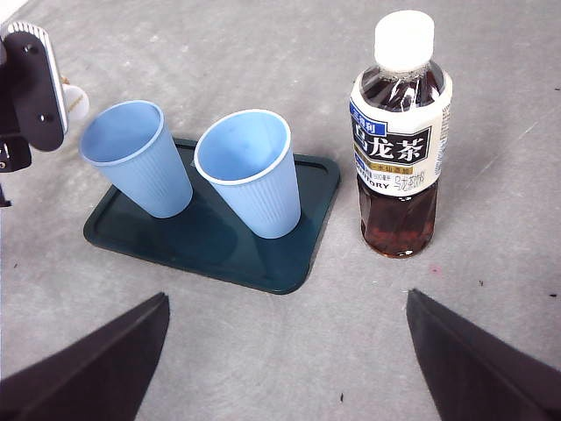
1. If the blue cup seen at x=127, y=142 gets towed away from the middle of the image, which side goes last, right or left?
Right.
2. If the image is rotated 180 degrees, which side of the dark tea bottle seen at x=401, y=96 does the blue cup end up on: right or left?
Right.
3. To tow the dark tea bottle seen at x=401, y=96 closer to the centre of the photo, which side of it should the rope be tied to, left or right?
Left.
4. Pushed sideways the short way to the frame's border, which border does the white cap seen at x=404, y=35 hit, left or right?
Right.
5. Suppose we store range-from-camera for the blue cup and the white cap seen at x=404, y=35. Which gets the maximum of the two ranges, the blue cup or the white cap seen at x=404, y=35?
The blue cup.
